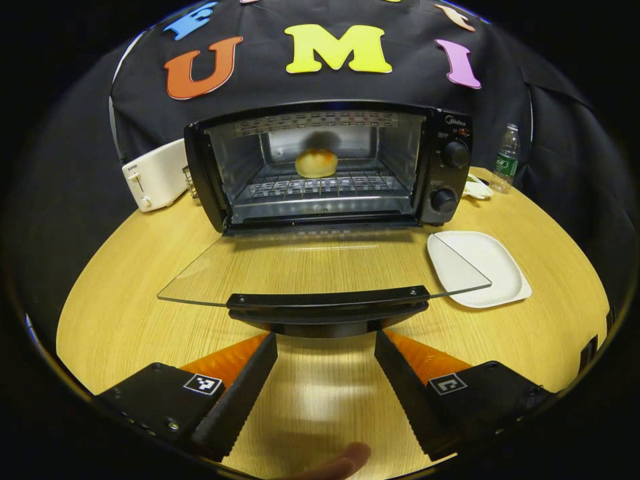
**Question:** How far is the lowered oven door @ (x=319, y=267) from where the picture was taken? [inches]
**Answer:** The lowered oven door @ (x=319, y=267) sits about 9.6 in away.

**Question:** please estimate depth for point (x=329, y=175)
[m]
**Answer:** I'd say 0.323 m.

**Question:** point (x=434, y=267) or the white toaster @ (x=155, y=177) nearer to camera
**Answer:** It looks like point (x=434, y=267) is nearer.

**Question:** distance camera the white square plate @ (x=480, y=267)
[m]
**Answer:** Depth: 0.209 m.

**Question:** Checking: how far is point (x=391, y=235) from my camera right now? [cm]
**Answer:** I'd estimate 27.8 cm.

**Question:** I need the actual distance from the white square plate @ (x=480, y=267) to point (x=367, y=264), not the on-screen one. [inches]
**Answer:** Close to 5.9 in.

